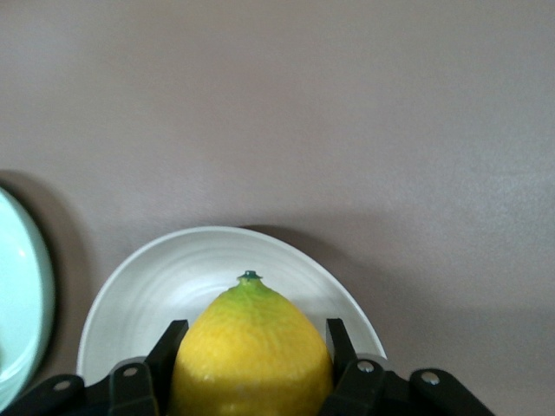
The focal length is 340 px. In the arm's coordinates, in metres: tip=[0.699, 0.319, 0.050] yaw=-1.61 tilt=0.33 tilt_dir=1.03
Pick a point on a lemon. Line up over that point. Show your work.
Lemon: pixel (253, 357)
Spot straight below the gripper: (257, 331)
Error right in the picture ~ 0.022 m
Error up in the picture ~ 0.013 m, ignoring height (the point only appears below the landing spot because of the viewpoint)
Picture right, in the arm's axes = (cos(yaw), sin(yaw)) = (cos(-1.61), sin(-1.61)) = (-0.039, -0.999)
Picture up, in the arm's axes = (-sin(yaw), cos(yaw)) = (0.999, -0.039)
Move = error right * picture right + error up * picture up = 0.022 * (-0.039, -0.999) + 0.013 * (0.999, -0.039) = (0.012, -0.022) m
Target = tip + move = (0.699, 0.319) + (0.012, -0.022) = (0.711, 0.297) m
Length of the move = sqrt(0.012**2 + (-0.022)**2) = 0.025 m
Lined up already (within 0.02 m)? 0.025 >= 0.02, so no
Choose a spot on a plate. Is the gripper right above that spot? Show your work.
Plate: pixel (170, 279)
Spot straight below the gripper: (257, 331)
Error right in the picture ~ -0.073 m
Error up in the picture ~ 0.017 m
Picture right, in the arm's axes = (cos(yaw), sin(yaw)) = (cos(-1.61), sin(-1.61)) = (-0.039, -0.999)
Picture up, in the arm's axes = (-sin(yaw), cos(yaw)) = (0.999, -0.039)
Move = error right * picture right + error up * picture up = -0.073 * (-0.039, -0.999) + 0.017 * (0.999, -0.039) = (0.020, 0.072) m
Target = tip + move = (0.699, 0.319) + (0.020, 0.072) = (0.719, 0.391) m
Length of the move = sqrt(0.020**2 + 0.072**2) = 0.075 m
Lined up (within 0.02 m)? 0.075 >= 0.02, so no
